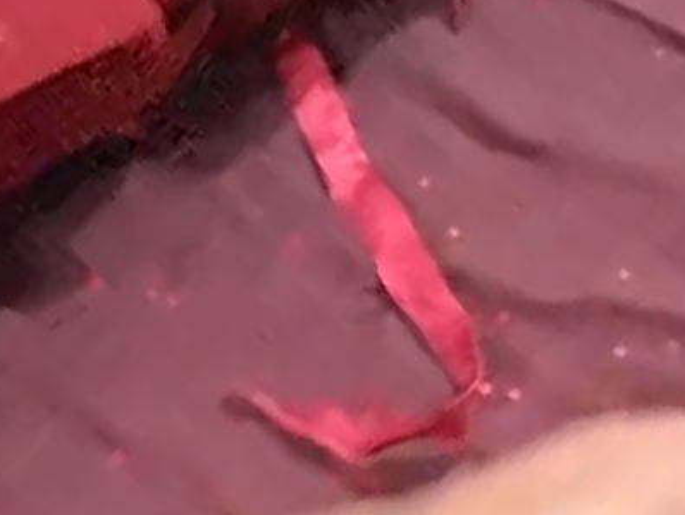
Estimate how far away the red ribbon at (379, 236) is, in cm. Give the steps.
Endpoints: (320, 51), (292, 435)
Physical size: about 15.0 cm
Apparent size = sqrt((320 - 292)^2 + (435 - 51)^2) = 385 px
Focal length: about 1150 px
Distance = focal length * physical size / apparent size = 1150 * 15.0 / 385 = 44.8 cm
